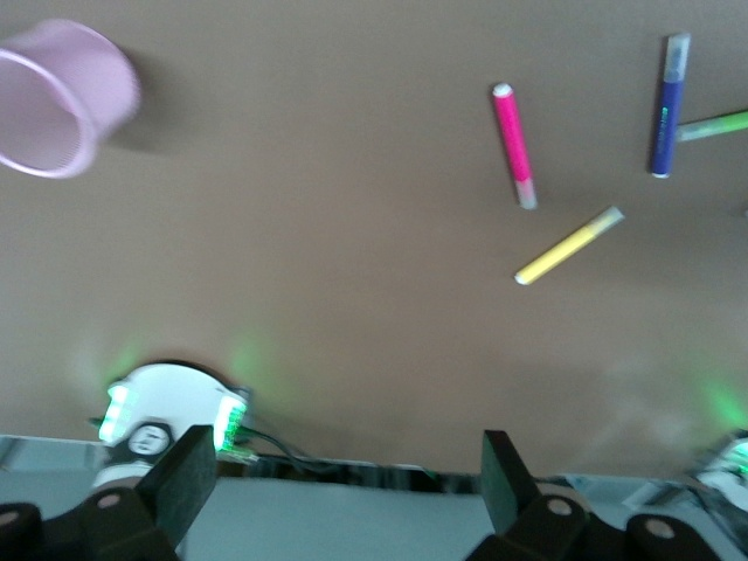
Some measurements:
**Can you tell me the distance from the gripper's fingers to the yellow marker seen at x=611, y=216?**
434 mm.

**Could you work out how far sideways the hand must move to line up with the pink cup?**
202 mm to the left.

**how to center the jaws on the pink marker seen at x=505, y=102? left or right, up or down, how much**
123 mm to the right, 203 mm up.

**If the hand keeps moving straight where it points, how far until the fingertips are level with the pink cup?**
161 mm.

